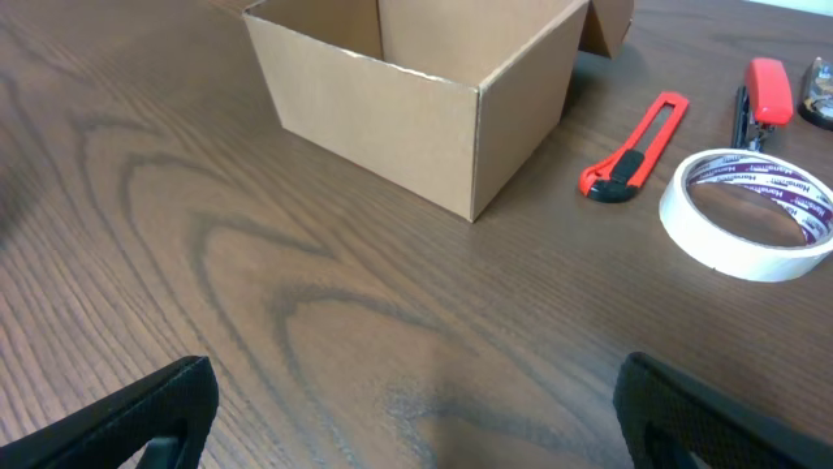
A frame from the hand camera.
After a top-bottom mirror of this image, would the red-and-black cutter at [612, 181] sit in the left or right half?
right
Which of the two gets the larger horizontal pixel coordinate, the white tape roll or the red-and-black cutter?
the white tape roll
If y grows downward from the top of the photo, does the red-and-black cutter have a smaller y than the white tape roll?
yes
Measuring distance in pixels from the image's bottom edge, which of the red-and-black cutter or the white tape roll is closer?
the white tape roll
If the gripper needs to reach the white tape roll, does it go left or right from the camera's viewpoint?
right
